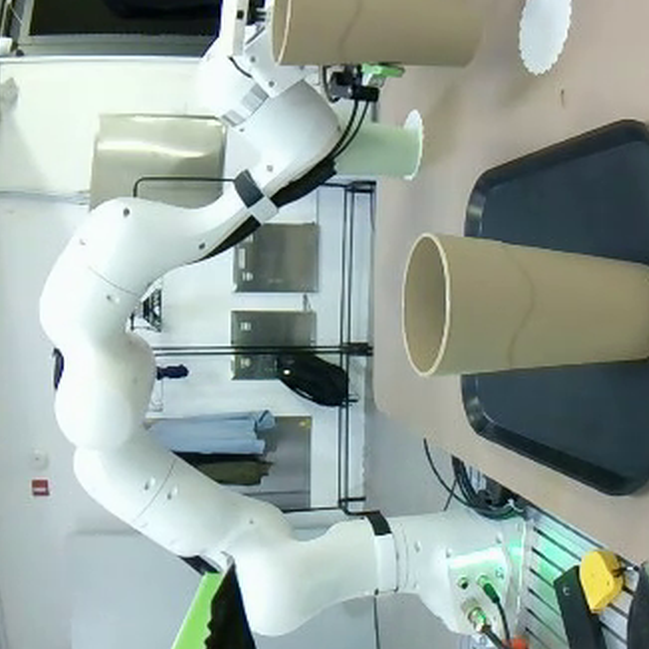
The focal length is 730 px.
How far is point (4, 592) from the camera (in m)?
3.773
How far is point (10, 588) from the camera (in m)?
3.783
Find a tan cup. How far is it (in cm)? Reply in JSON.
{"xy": [490, 305], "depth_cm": 39.8}
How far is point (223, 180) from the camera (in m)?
3.953
